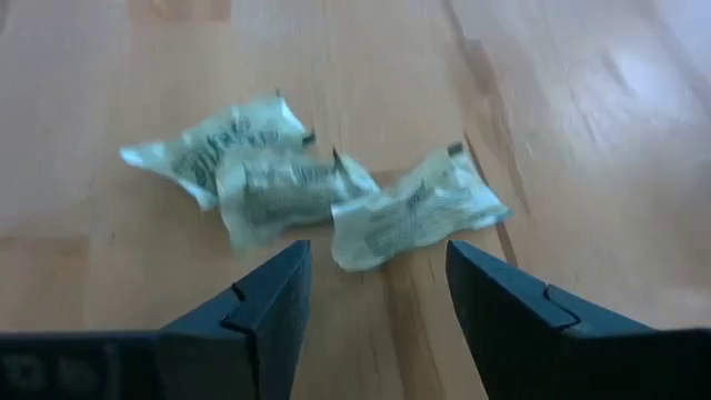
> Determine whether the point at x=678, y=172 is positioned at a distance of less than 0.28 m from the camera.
yes
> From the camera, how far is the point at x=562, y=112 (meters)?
around 0.155 m
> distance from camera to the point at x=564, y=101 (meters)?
around 0.158 m
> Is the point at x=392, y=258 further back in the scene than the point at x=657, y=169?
no
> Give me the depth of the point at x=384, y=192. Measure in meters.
around 0.123 m
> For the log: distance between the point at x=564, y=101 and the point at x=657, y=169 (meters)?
around 0.045 m
